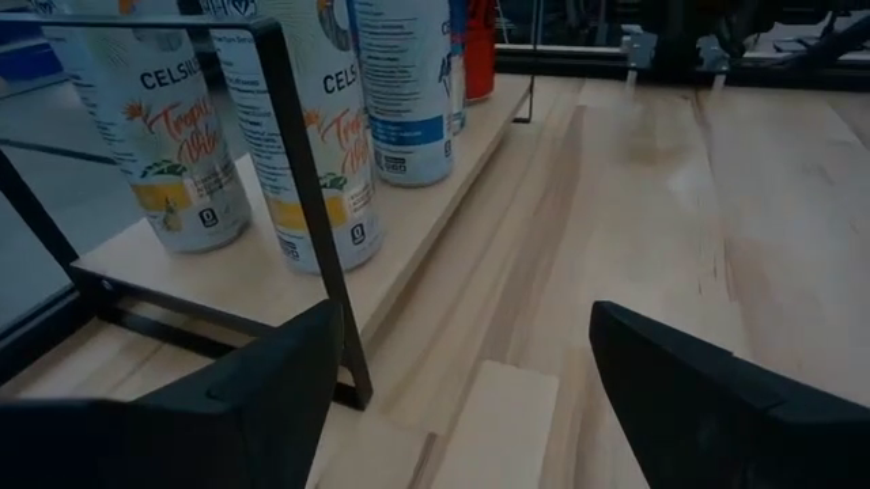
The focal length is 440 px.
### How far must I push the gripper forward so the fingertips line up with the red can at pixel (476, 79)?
Approx. 36.0 centimeters.

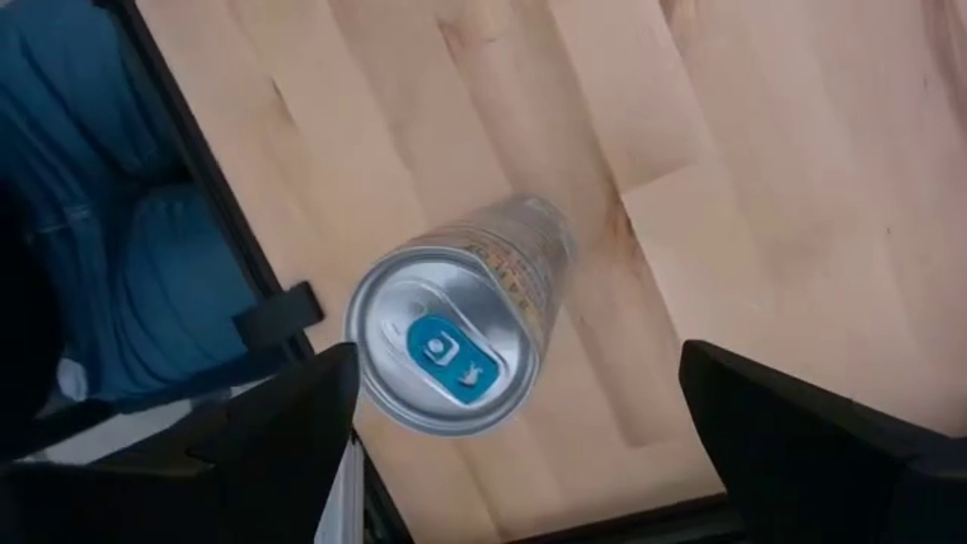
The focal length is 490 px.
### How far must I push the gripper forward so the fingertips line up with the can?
Approx. 1.2 centimeters.

